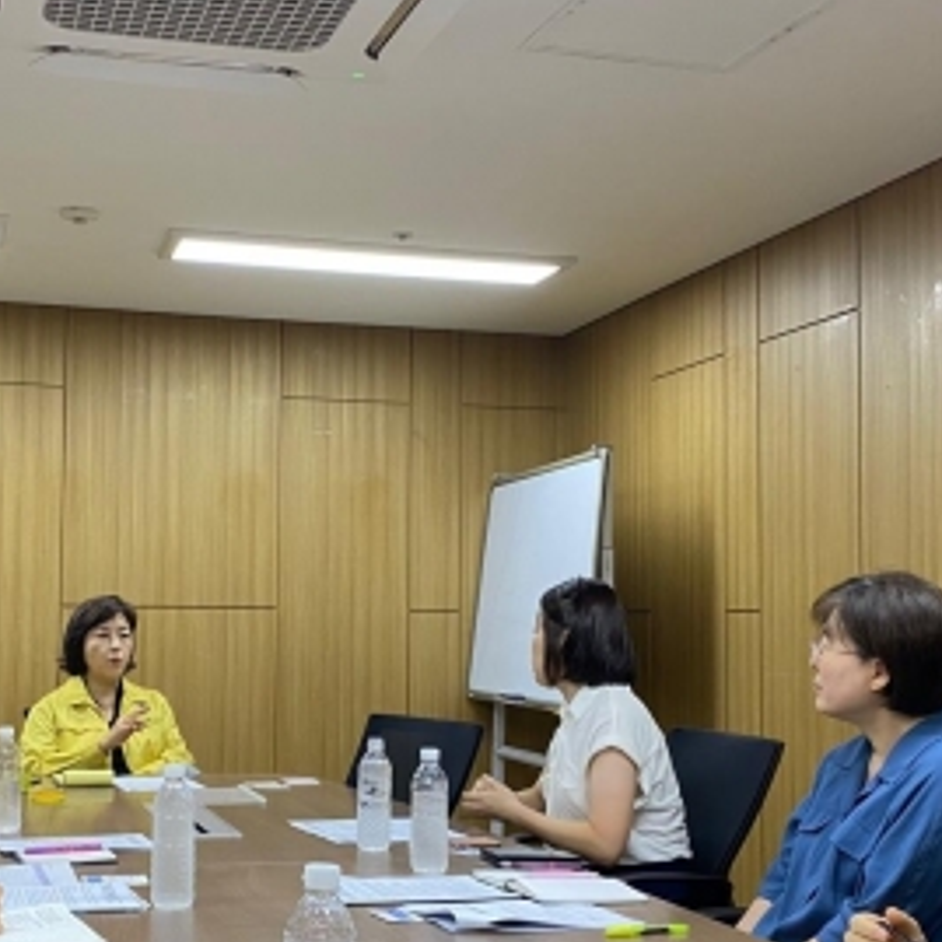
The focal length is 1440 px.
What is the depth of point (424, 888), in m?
2.654
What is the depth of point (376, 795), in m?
3.246
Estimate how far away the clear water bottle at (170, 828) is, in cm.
252.7
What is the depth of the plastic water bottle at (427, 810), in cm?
295.5
